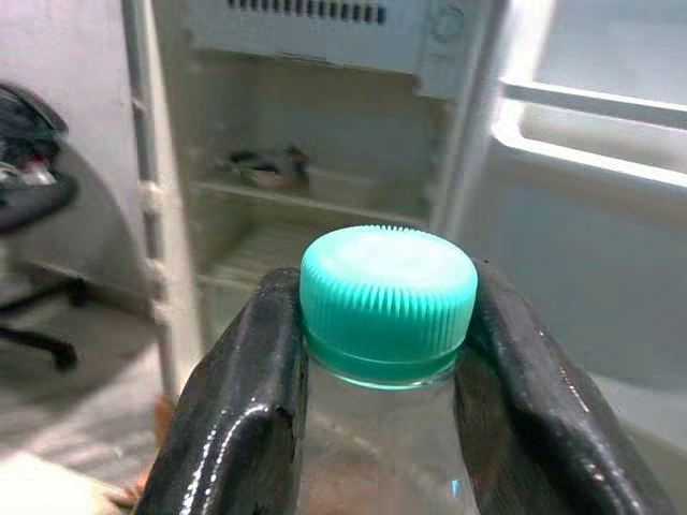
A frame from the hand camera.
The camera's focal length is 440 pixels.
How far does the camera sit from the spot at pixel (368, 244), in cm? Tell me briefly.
Looking through the camera, the spot at pixel (368, 244) is about 7.9 centimetres away.
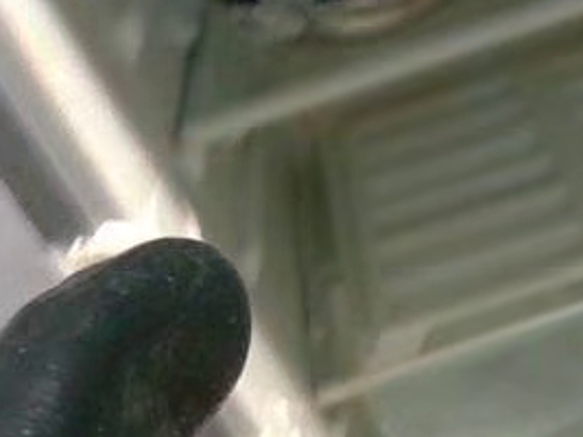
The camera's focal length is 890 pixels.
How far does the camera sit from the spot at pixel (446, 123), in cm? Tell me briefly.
Looking through the camera, the spot at pixel (446, 123) is about 63.7 centimetres away.
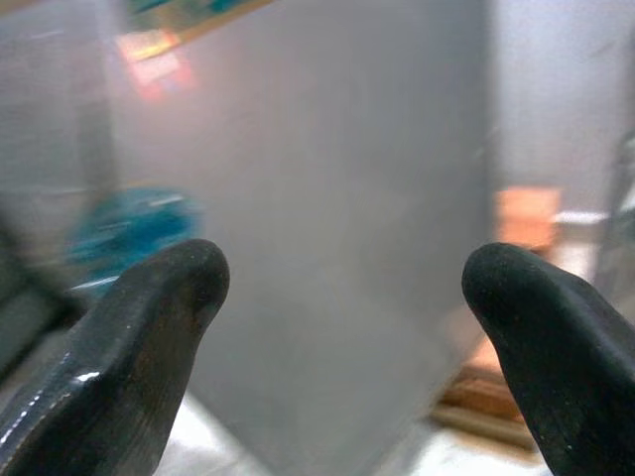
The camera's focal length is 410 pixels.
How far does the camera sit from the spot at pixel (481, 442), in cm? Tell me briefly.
Looking through the camera, the spot at pixel (481, 442) is about 82.1 centimetres away.
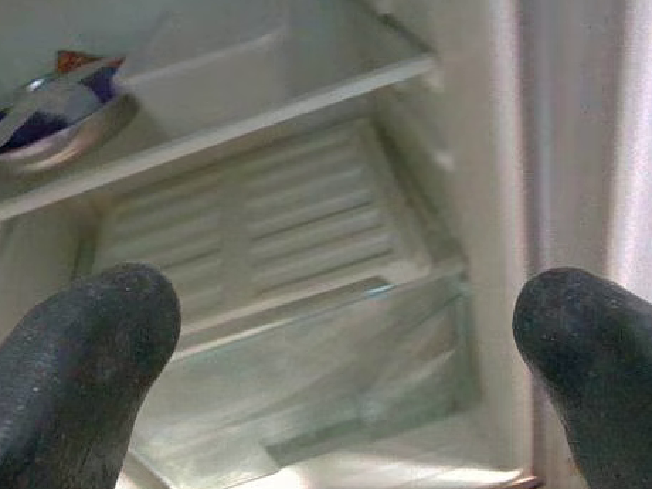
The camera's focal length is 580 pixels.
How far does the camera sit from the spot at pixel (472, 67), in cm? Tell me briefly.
Looking through the camera, the spot at pixel (472, 67) is about 32.3 centimetres away.
